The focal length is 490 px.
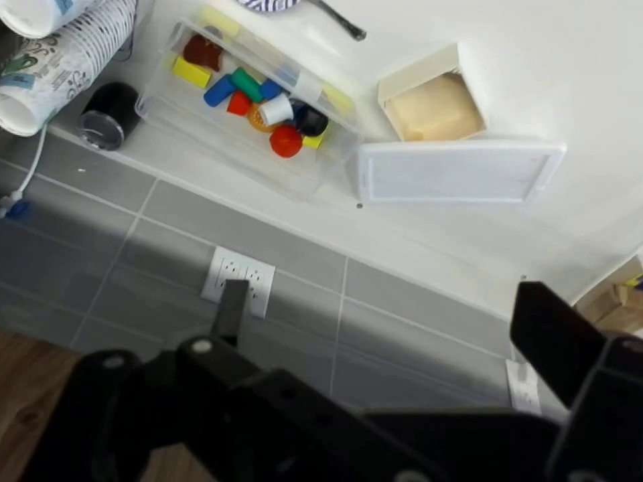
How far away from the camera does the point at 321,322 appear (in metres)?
0.800

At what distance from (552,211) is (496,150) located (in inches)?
7.52

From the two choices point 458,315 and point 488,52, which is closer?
point 488,52

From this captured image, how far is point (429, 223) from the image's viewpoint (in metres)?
0.900

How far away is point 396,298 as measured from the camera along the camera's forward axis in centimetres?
89.7

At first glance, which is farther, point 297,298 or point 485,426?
point 297,298

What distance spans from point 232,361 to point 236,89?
0.667 m

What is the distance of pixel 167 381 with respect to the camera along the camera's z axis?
10.8cm

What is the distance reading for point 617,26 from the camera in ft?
1.996

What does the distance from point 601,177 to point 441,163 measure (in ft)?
0.798

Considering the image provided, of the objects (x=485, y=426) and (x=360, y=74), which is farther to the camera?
(x=360, y=74)

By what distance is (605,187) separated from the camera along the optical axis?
0.792 m

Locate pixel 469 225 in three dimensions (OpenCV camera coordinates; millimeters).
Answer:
(260, -28, 894)

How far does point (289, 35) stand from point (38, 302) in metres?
0.494

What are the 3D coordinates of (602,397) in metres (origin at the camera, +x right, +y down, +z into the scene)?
(0.051, 0.029, 0.094)

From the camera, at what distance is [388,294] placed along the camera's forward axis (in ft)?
2.930

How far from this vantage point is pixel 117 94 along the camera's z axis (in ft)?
2.378

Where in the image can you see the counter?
(559, 80)
